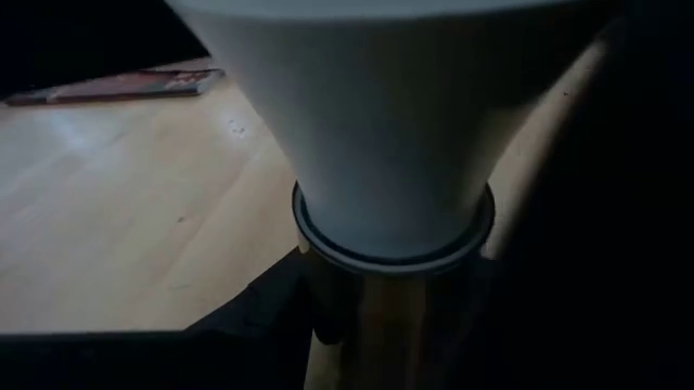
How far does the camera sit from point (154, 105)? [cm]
Looks like 34.3cm.
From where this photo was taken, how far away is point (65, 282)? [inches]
Roughly 6.8in from the viewpoint.
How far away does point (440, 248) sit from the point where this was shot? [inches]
It's about 2.7in away.
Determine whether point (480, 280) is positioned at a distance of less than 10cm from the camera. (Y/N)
Y
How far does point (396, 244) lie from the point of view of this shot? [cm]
Roughly 6.7cm from the viewpoint.
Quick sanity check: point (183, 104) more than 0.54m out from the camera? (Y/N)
N
